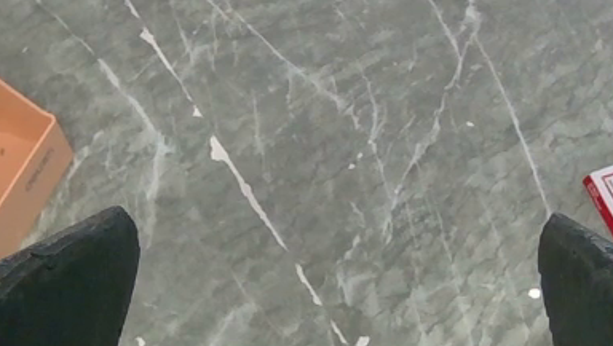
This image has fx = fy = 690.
Q1. Please tell me the depth of point (118, 166) as seen from the camera.
A: 47 centimeters
B: 22 centimeters
A1. A

Q2. Please tell me the depth of point (272, 292) as seen from the camera.
A: 43 centimeters
B: 24 centimeters
A2. A

Q3. Please tell me the depth of point (332, 150) as seen from the camera.
A: 48 centimeters
B: 96 centimeters
C: 194 centimeters
A3. A

